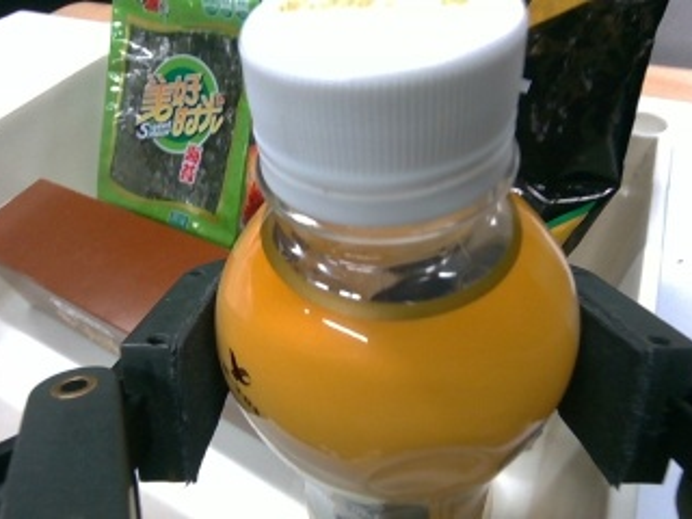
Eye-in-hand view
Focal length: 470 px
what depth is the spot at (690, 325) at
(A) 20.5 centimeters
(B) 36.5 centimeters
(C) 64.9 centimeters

(A) 20.5 centimeters

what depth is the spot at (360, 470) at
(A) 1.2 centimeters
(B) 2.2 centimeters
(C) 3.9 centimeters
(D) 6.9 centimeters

(D) 6.9 centimeters

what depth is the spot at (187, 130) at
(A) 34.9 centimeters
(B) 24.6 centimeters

(B) 24.6 centimeters

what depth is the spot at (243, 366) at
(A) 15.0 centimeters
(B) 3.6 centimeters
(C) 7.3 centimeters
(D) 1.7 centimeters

(C) 7.3 centimeters

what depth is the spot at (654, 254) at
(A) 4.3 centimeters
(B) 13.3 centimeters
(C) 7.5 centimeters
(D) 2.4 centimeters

(B) 13.3 centimeters

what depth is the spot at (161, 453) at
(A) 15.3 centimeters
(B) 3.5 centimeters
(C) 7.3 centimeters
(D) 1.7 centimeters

(C) 7.3 centimeters

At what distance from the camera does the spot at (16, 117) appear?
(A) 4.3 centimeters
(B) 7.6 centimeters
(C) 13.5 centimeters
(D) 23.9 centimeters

(D) 23.9 centimeters

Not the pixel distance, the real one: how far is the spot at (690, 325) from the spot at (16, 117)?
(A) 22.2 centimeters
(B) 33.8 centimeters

(B) 33.8 centimeters

